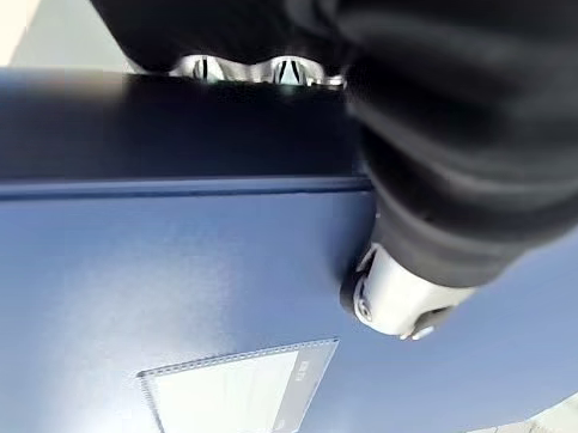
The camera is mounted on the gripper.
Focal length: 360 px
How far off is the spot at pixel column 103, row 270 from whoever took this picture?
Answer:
The depth is 0.078 m.
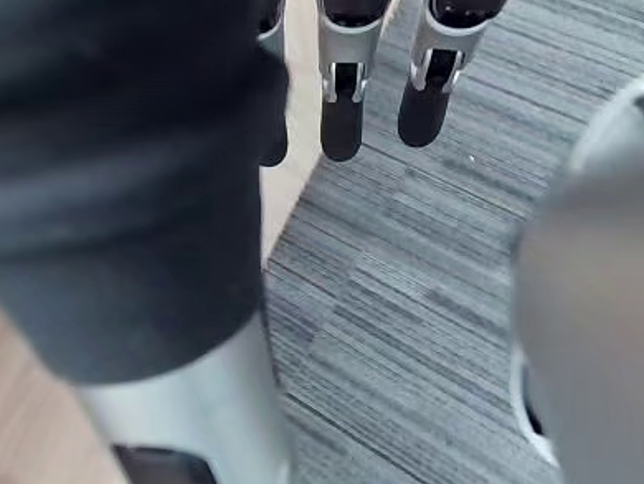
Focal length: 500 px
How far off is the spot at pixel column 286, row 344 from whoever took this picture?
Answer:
The depth is 0.609 m.
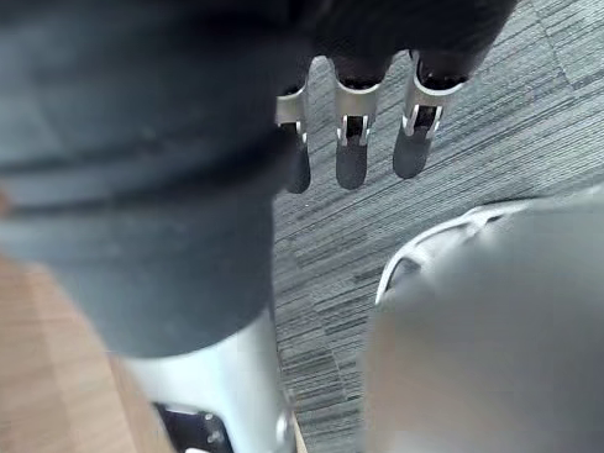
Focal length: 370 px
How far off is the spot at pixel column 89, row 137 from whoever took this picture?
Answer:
The depth is 0.041 m.
